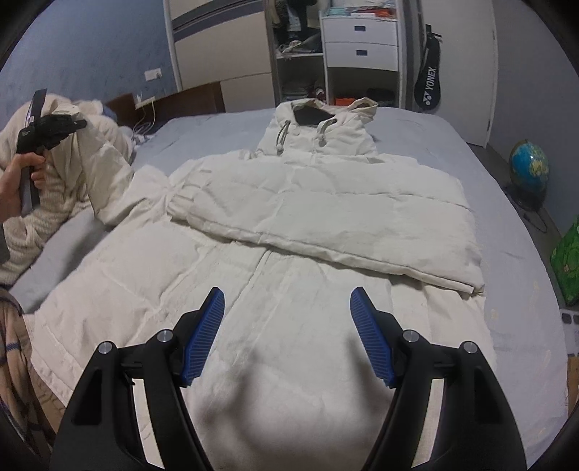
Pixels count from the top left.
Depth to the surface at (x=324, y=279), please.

Looks like 210 mm.

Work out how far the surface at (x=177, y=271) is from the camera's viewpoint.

Looks like 239 mm.

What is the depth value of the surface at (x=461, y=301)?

158 mm.

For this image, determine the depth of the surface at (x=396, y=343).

Around 70 mm.

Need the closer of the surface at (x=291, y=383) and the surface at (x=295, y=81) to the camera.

The surface at (x=291, y=383).

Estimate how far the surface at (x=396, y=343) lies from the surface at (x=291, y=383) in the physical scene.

Best guess: 101 mm.

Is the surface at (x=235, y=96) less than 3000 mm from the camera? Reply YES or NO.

YES

